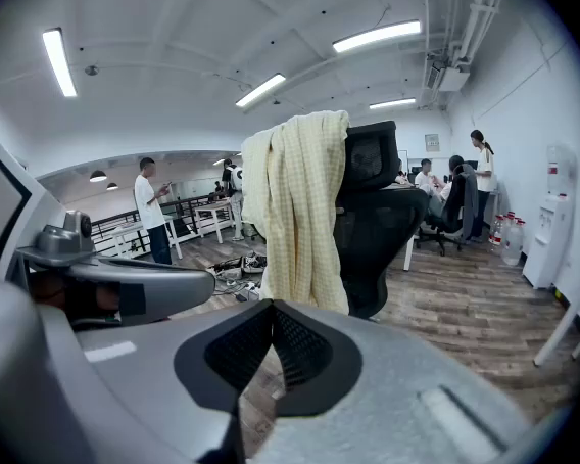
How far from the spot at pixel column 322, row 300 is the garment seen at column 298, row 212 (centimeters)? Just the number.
11.8
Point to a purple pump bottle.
no purple pump bottle visible
